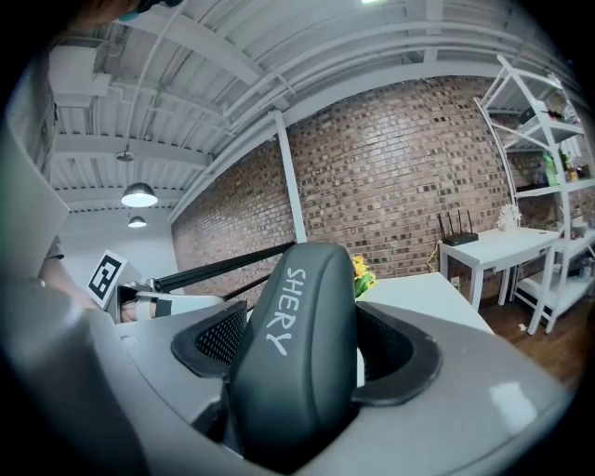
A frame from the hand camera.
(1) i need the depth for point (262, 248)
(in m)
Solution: 1.81 m
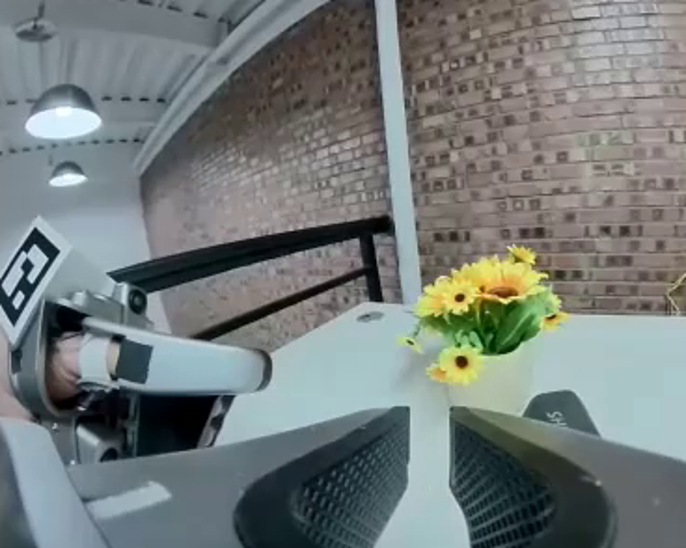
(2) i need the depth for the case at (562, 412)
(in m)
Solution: 0.17 m
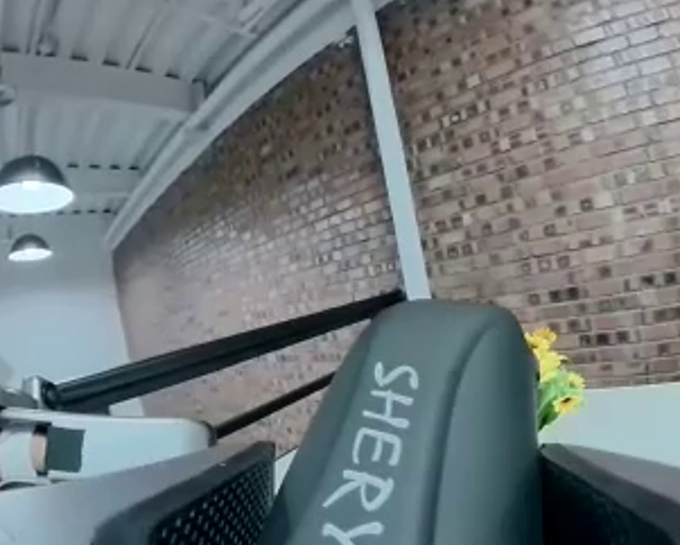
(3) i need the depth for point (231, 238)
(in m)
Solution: 2.46 m
